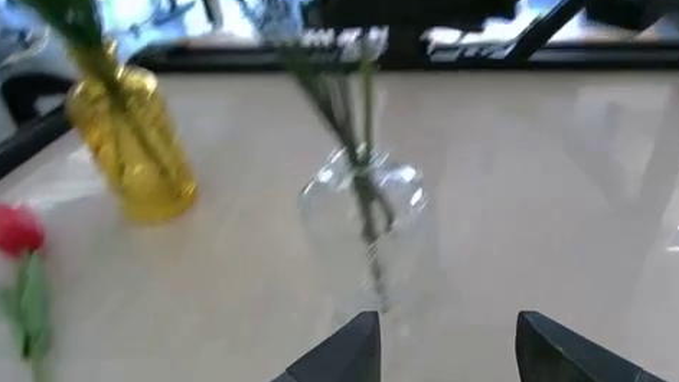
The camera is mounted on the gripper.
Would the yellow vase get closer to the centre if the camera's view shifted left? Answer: Yes
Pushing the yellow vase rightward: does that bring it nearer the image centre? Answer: Yes
